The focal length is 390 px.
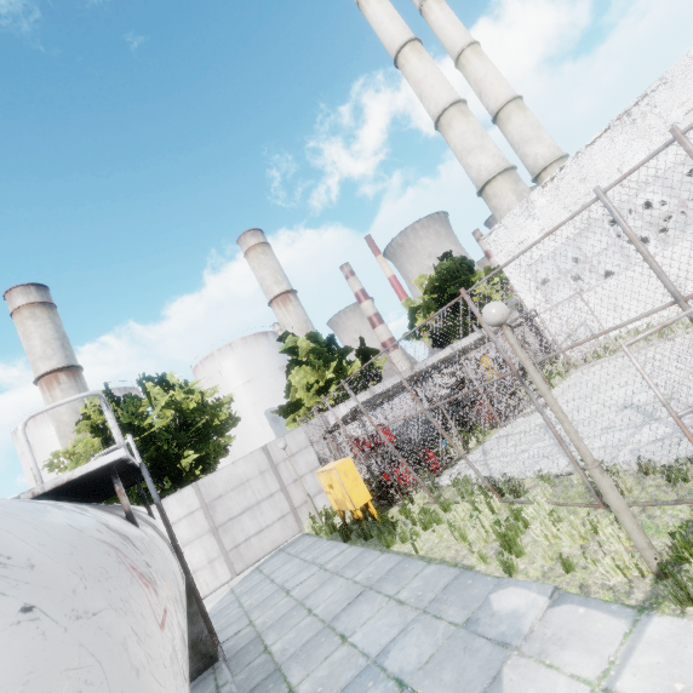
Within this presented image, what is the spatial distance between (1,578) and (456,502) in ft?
31.3

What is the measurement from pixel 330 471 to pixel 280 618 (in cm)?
369

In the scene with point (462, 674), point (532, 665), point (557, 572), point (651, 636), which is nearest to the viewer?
point (651, 636)

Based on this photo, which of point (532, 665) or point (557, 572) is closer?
point (532, 665)

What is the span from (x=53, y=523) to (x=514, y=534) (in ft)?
20.4

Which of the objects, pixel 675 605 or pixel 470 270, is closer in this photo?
pixel 675 605

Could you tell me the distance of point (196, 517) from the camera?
14.9 metres

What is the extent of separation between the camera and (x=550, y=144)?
2895 cm

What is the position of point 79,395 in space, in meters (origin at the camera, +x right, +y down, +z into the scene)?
(-3.06, 0.55, 4.52)

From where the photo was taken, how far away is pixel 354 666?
5740 mm

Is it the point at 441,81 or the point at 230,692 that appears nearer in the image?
the point at 230,692

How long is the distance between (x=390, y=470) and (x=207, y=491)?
7473 millimetres

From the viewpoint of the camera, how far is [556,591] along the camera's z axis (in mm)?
4915

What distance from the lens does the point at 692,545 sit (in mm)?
4249

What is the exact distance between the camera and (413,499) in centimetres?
1058

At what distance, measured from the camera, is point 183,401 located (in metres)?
19.6

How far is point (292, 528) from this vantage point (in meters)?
15.9

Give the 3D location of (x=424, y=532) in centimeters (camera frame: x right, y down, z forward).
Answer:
(179, 422, 899)

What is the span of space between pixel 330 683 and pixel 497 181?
27.4 meters

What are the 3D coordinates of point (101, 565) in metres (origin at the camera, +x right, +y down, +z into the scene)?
(-1.25, 1.11, 2.05)

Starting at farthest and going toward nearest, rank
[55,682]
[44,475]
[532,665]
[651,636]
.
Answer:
[44,475], [532,665], [651,636], [55,682]

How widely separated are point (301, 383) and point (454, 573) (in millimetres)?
13632

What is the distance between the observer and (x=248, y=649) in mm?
8186
